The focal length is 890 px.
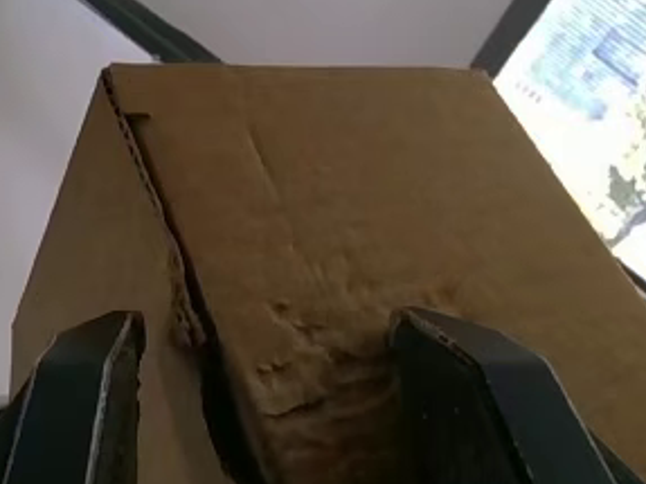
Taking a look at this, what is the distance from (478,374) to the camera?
8.0cm

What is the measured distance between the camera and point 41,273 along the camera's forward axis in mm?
158

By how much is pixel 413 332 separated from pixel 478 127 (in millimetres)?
57

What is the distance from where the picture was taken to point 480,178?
13.5 cm

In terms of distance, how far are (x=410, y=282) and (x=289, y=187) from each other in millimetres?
20

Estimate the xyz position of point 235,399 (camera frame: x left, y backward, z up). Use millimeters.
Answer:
(10, -94, -17)

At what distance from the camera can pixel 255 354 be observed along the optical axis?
0.10 metres

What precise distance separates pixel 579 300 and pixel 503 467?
0.06m

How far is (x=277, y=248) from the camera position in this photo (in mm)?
108

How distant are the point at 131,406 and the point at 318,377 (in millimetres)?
23

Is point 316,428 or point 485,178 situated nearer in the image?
point 316,428

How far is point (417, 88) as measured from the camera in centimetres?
14.3

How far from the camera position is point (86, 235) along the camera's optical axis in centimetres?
12.8

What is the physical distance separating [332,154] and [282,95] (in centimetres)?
1.2

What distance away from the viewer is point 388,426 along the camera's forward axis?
9.8 centimetres

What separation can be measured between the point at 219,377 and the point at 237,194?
26 millimetres

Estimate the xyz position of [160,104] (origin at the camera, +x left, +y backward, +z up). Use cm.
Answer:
(2.2, -11.7, 1.8)

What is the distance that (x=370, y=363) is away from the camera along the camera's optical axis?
10.3 cm

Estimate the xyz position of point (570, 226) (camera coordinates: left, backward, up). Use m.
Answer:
(-0.037, -0.138, 0.002)
